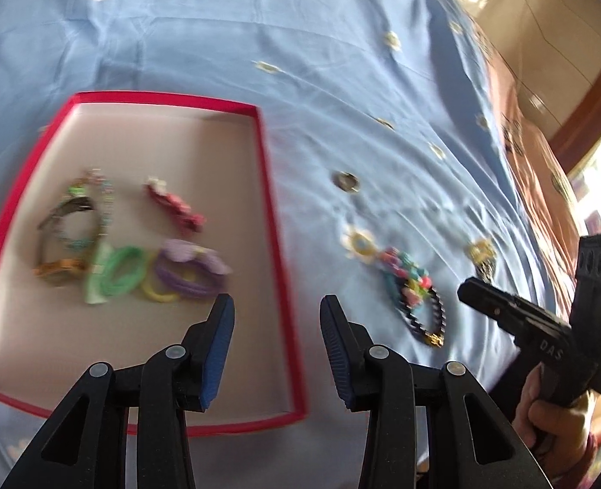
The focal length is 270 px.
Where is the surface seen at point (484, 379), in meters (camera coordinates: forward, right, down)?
(0.219, 0.211, 0.153)

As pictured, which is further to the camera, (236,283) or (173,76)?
(173,76)

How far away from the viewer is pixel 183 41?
295mm

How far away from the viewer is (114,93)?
191 mm

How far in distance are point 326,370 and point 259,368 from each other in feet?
0.149

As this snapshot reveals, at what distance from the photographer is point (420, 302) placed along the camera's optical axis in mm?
224

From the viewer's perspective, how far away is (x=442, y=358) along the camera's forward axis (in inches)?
7.96

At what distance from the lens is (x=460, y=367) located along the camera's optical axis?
6.8cm

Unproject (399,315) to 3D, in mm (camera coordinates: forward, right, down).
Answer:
(212, 85, 61)

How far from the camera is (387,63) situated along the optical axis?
0.465m

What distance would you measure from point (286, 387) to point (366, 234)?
16.0 centimetres

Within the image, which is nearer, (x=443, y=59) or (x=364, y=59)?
(x=364, y=59)

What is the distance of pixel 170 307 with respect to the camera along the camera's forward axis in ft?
0.507

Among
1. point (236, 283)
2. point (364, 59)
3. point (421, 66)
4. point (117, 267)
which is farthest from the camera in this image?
point (421, 66)

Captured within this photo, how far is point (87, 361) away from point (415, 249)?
304 mm

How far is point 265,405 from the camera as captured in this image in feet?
0.483

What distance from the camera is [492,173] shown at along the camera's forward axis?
548 mm

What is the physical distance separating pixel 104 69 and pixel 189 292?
347mm

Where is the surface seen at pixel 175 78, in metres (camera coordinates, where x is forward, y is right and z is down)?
(0.256, -0.151, -0.205)

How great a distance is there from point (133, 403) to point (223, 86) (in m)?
0.332

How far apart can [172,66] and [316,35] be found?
28.4cm

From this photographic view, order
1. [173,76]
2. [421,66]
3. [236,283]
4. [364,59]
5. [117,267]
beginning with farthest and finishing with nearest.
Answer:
[421,66], [364,59], [173,76], [236,283], [117,267]

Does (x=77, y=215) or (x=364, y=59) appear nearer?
(x=77, y=215)
